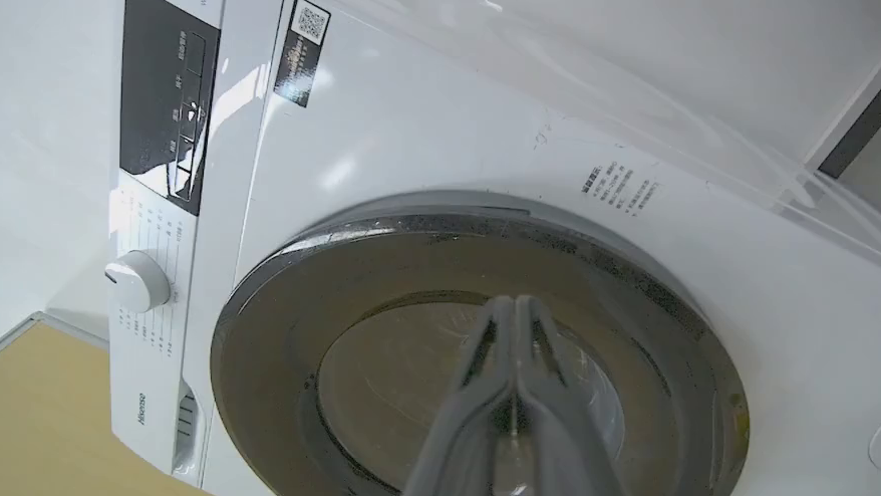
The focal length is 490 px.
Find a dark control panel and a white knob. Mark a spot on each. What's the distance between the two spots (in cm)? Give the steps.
Dark control panel: pixel (168, 92), depth ≈ 35.5 cm
White knob: pixel (136, 282), depth ≈ 42.8 cm
Offset across the image ≈ 16.0 cm
Depth offset = 42.8 - 35.5 = 7.3 cm
Straight-line distance = √(offset across the image² + depth offset²) = √(16.0² + 7.3²) = 17.6 cm
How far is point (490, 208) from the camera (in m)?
0.33
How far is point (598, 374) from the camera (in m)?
0.45
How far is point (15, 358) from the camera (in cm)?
108.0
